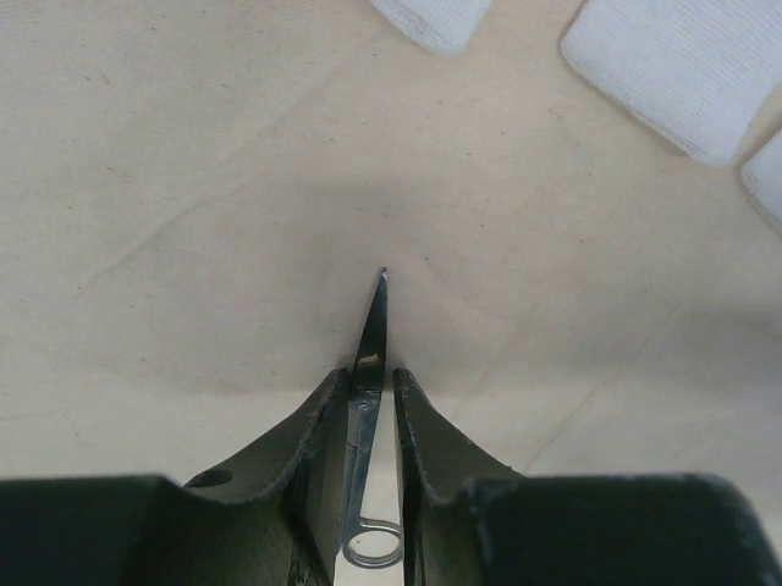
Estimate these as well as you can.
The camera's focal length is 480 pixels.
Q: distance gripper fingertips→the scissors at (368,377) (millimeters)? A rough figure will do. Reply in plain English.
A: The gap between the jaw tips and the scissors at (368,377) is about 2 millimetres.
